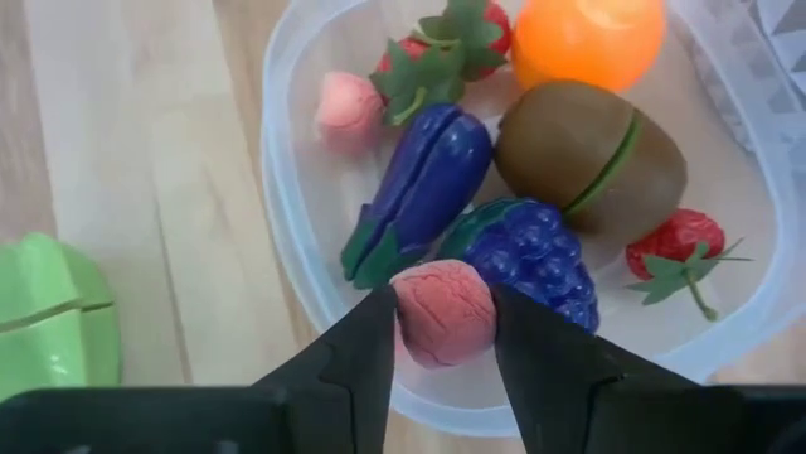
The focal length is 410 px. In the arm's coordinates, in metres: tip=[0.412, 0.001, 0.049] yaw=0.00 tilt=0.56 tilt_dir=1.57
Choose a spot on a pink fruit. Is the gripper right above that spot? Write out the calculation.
Pink fruit: pixel (443, 310)
Going straight down, the gripper lands at: (443, 299)
Gap right in the image ≈ -0.001 m
Gap up in the image ≈ -0.003 m
Image right, in the arm's axes = (cos(yaw), sin(yaw)) = (cos(0.00), sin(0.00)) = (1.000, 0.000)
Image up, in the arm's axes = (-sin(yaw), cos(yaw)) = (0.000, 1.000)
Move = gap right × image right + gap up × image up = -0.001 × (1.000, 0.000) + (-0.003) × (0.000, 1.000) = (-0.001, -0.003) m
Target = tip + move = (0.412, 0.001) + (-0.001, -0.003) = (0.411, -0.002) m
Distance to move = √((-0.001)² + (-0.003)²) = 0.003 m
Lined up (within 0.02 m)? 0.003 < 0.02, so yes
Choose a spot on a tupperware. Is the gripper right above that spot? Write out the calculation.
Tupperware: pixel (291, 238)
Going straight down, the gripper lands at: (443, 299)
Gap right in the image ≈ -0.059 m
Gap up in the image ≈ 0.027 m
Image right, in the arm's axes = (cos(yaw), sin(yaw)) = (cos(0.00), sin(0.00)) = (1.000, 0.000)
Image up, in the arm's axes = (-sin(yaw), cos(yaw)) = (0.000, 1.000)
Move = gap right × image right + gap up × image up = -0.059 × (1.000, 0.000) + 0.027 × (0.000, 1.000) = (-0.059, 0.027) m
Target = tip + move = (0.412, 0.001) + (-0.059, 0.027) = (0.353, 0.028) m
Distance to move = √((-0.059)² + 0.027²) = 0.065 m
Lined up (within 0.02 m)? 0.065 ≥ 0.02, so no
